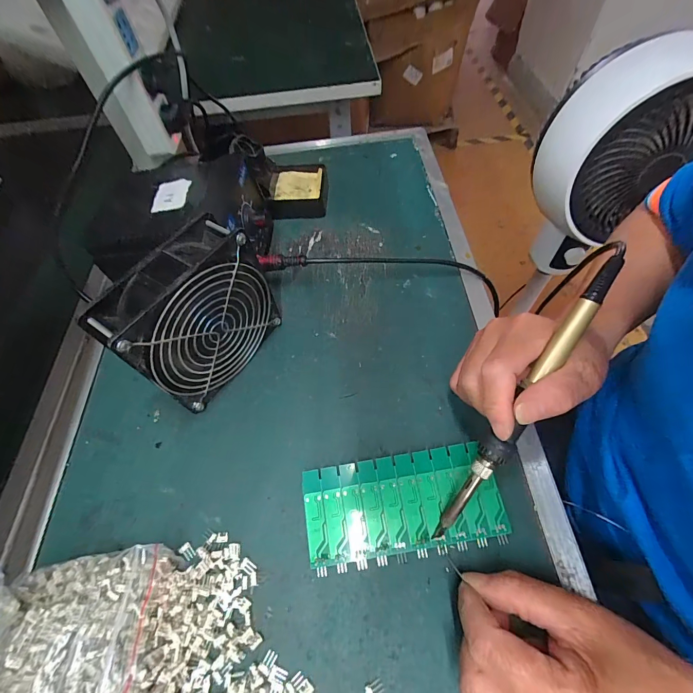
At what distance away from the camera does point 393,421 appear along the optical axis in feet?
0.952

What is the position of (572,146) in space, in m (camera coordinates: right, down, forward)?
(0.340, -0.300, 0.525)

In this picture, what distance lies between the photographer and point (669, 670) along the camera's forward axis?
16.4 centimetres

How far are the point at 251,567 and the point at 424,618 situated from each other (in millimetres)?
120

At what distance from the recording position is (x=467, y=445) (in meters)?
0.265

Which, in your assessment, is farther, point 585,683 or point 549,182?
point 549,182

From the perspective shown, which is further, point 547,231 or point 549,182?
point 547,231

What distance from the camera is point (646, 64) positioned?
0.447 metres

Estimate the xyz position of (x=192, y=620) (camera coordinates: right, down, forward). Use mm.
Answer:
(-100, 178, 226)

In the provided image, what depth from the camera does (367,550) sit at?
0.790 feet

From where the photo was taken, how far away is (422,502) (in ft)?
0.822

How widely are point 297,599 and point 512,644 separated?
0.438ft

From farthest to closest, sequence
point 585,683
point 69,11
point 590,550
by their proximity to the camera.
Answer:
point 69,11 > point 590,550 > point 585,683

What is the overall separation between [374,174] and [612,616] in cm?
46.5

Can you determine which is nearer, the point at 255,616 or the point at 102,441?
the point at 255,616

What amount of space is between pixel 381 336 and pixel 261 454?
0.149 meters

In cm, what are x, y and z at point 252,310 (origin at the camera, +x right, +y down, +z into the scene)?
(-8.0, -3.1, 29.8)

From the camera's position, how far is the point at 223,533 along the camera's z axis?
25.5cm

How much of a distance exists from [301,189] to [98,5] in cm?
24.0

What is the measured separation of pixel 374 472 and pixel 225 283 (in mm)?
179

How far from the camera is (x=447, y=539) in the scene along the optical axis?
0.240 metres

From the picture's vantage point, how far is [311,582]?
238 millimetres

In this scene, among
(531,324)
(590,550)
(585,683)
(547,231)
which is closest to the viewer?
(585,683)
